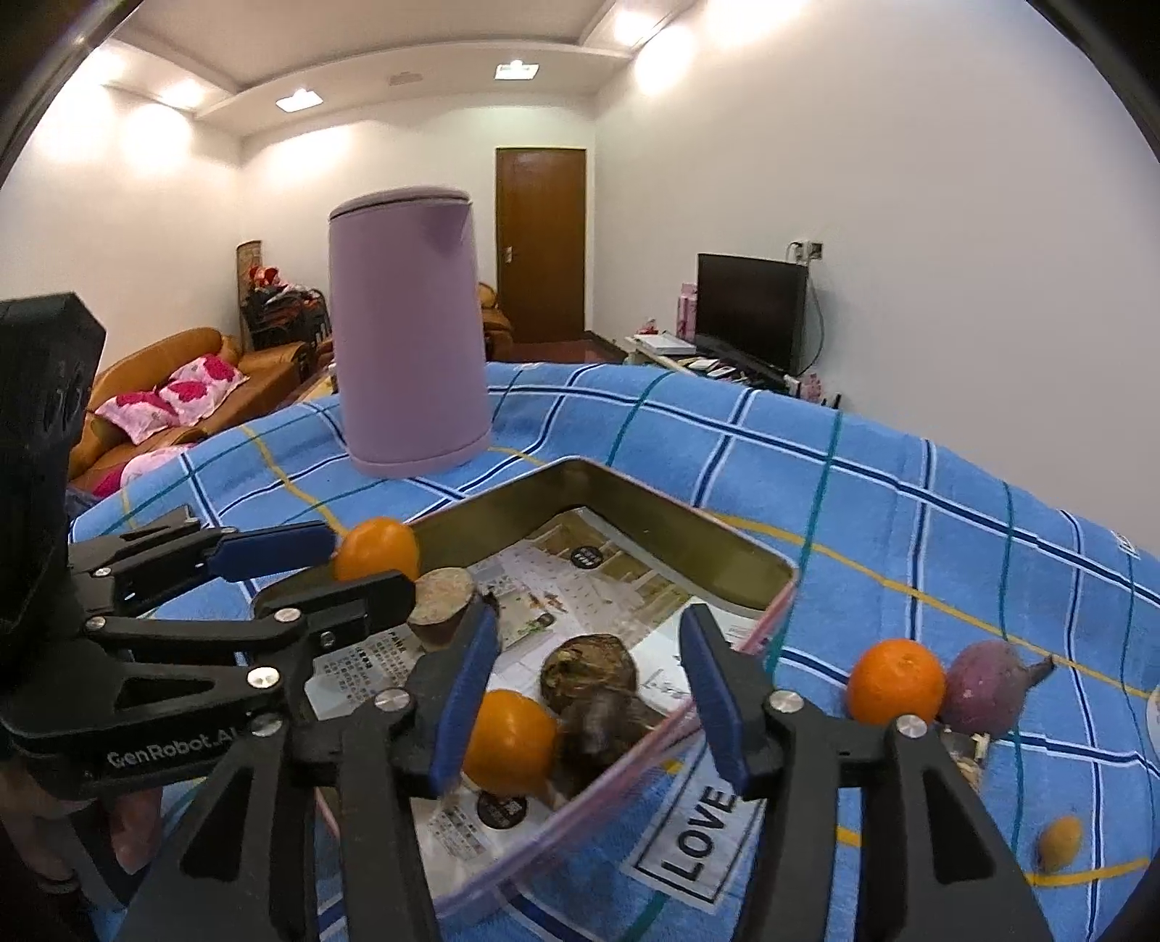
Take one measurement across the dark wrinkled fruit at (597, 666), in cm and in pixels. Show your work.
True span ~ 3.8 cm
Edges: (538, 686), (631, 655)
Span in the image = sqrt((631 - 538)**2 + (686 - 655)**2) = 98 px
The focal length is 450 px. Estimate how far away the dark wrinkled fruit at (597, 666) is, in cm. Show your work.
Distance from the camera = focal length * true span / span in the image = 450 * 3.8 / 98 = 17.4 cm
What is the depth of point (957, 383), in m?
0.943
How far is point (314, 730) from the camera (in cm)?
6.4
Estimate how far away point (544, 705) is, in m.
0.170
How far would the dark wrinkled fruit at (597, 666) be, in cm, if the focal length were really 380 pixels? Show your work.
Distance from the camera = focal length * true span / span in the image = 380 * 3.8 / 98 = 14.7 cm
